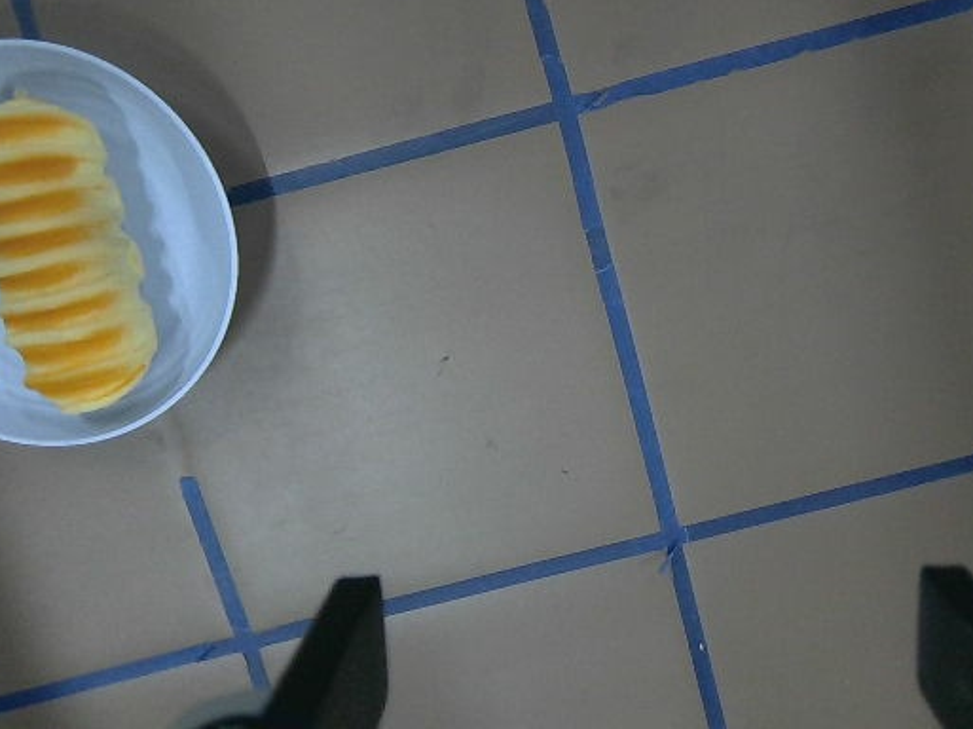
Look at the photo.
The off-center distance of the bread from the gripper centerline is 25.4 centimetres to the left.
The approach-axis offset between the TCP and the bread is 25.7 centimetres.
